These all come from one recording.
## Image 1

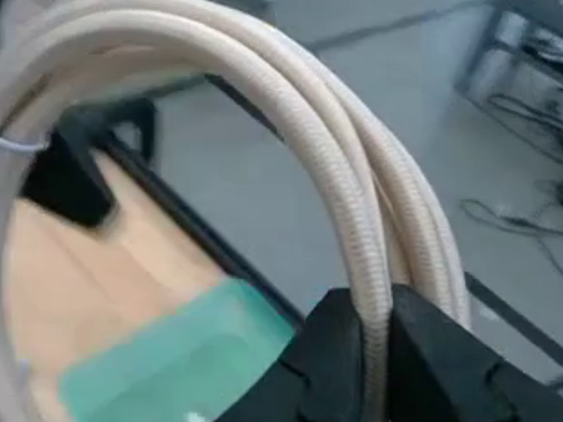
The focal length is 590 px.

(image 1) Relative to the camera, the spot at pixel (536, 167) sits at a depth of 2.5 m.
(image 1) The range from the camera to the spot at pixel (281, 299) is 0.6 m.
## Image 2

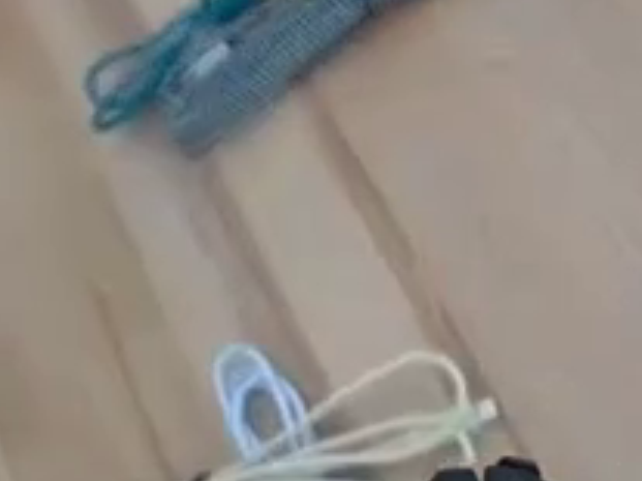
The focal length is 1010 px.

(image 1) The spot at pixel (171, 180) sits 2.1 m from the camera.
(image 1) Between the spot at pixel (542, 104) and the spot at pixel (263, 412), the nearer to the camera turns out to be the spot at pixel (263, 412).
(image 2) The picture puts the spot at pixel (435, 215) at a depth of 0.3 m.
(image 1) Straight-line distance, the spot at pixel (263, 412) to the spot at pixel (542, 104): 3.2 m.
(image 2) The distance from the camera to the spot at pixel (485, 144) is 0.3 m.
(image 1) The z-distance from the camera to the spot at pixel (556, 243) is 2.2 m.
